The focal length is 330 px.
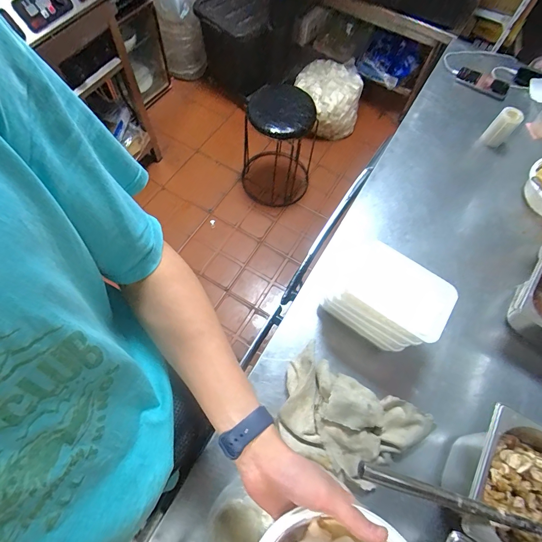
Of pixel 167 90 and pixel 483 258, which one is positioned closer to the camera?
pixel 483 258

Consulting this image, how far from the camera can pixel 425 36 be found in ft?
5.187

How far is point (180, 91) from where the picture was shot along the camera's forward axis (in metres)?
1.977

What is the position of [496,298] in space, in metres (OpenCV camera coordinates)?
(0.467, 0.058, 0.682)

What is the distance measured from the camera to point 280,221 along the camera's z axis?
1658 mm

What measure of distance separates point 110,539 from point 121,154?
1.242 feet

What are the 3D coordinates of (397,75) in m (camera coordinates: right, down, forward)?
(0.688, -1.059, 1.787)

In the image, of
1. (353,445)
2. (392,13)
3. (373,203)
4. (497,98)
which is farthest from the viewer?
(392,13)

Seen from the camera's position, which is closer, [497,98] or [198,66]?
[497,98]

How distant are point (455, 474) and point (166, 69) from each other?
2.211 meters

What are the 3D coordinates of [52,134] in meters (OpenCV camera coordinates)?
(-0.153, -0.096, 0.230)

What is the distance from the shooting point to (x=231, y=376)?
355mm

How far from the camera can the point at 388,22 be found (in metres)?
1.588

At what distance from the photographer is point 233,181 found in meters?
1.734

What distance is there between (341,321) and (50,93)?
20.71 inches

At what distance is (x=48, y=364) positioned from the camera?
0.226m

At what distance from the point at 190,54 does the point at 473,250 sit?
1.826 metres

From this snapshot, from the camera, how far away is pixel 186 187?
1724mm

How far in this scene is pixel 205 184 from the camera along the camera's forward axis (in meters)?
1.748

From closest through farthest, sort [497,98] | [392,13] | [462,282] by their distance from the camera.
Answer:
[462,282] < [497,98] < [392,13]

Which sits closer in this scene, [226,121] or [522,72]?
[522,72]

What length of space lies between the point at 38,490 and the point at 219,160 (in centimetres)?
171.4

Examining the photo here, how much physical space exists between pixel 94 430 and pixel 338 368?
0.431m
